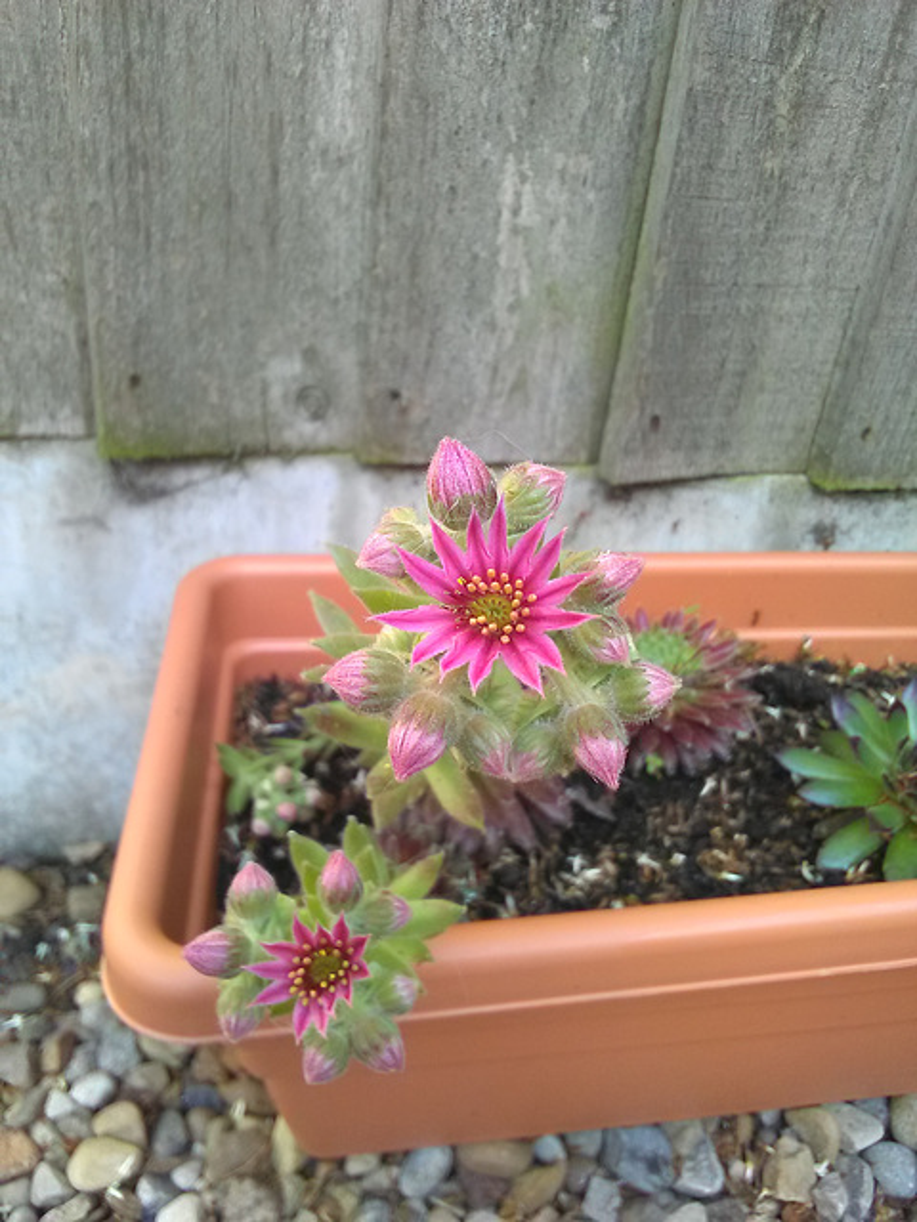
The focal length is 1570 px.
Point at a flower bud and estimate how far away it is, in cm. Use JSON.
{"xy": [459, 485], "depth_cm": 20.9}
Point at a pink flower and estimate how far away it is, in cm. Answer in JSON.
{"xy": [490, 602], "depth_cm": 19.8}
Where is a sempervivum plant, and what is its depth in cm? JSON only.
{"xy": [484, 652], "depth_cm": 19.7}
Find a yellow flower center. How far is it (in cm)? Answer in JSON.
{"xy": [495, 604], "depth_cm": 19.8}
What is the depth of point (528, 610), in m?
0.20
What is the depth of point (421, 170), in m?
0.27
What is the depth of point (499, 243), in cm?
27.8
